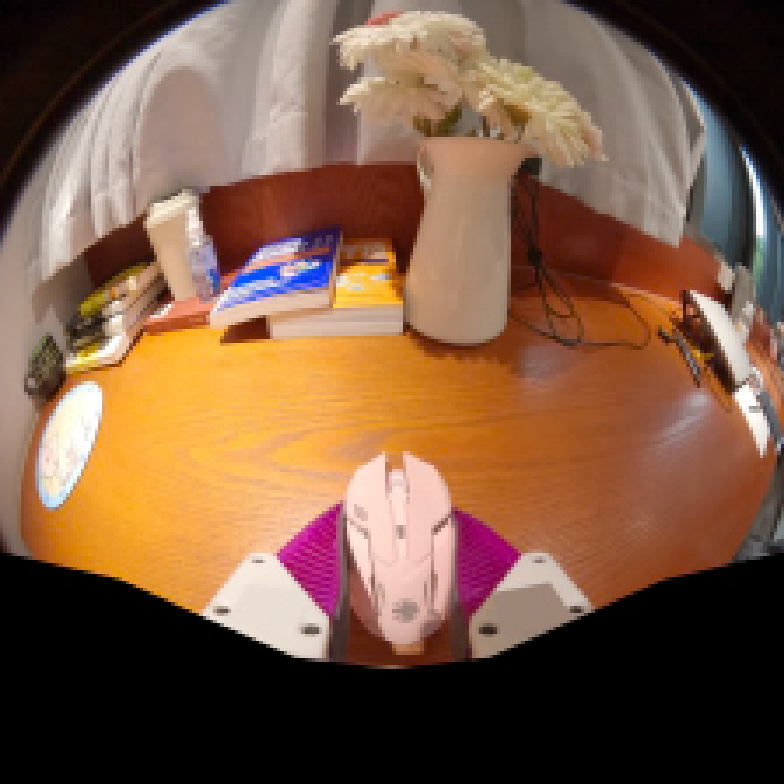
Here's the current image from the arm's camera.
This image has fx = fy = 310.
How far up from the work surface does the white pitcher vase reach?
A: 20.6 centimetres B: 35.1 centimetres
A: 20.6 centimetres
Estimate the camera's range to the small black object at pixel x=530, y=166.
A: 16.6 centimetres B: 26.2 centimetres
B: 26.2 centimetres
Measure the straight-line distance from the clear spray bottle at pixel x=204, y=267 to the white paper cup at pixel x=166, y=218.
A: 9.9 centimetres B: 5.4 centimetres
A: 9.9 centimetres
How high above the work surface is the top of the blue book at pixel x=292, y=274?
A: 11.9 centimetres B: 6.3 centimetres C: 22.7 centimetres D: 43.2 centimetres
B: 6.3 centimetres
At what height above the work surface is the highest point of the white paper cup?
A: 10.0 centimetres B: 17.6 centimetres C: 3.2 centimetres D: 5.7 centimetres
B: 17.6 centimetres
